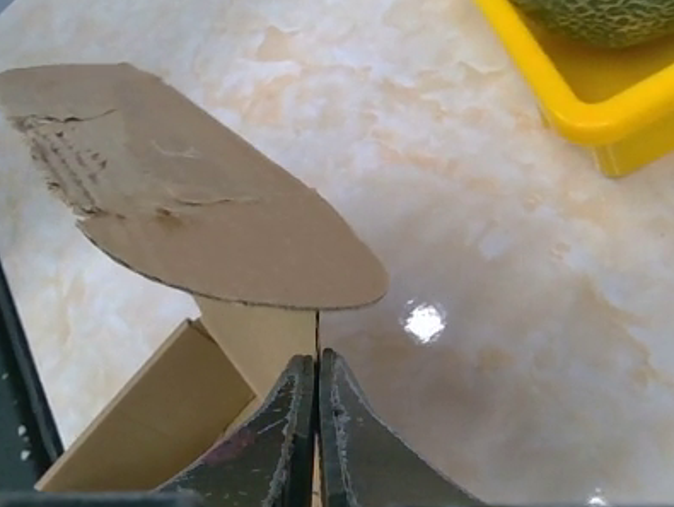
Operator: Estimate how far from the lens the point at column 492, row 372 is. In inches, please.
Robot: approximately 11.1 inches
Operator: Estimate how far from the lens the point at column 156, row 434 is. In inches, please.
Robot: approximately 11.8 inches
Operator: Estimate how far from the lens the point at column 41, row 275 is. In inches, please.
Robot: approximately 17.4 inches
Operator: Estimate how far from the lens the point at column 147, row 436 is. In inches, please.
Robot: approximately 11.7 inches
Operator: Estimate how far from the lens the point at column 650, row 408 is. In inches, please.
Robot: approximately 9.8 inches
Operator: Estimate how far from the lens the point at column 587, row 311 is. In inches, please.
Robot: approximately 10.8 inches
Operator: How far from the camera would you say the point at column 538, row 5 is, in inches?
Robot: approximately 11.0 inches
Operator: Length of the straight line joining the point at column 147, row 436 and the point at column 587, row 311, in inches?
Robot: approximately 7.8 inches
